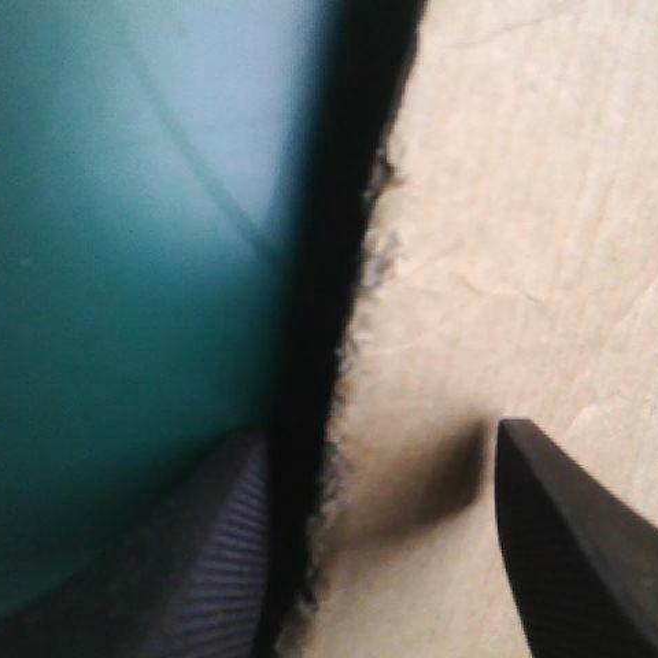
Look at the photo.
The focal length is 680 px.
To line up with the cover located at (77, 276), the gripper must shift left.
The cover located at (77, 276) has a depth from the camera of 10.0 cm.
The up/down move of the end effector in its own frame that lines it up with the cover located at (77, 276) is 3.9 cm up.
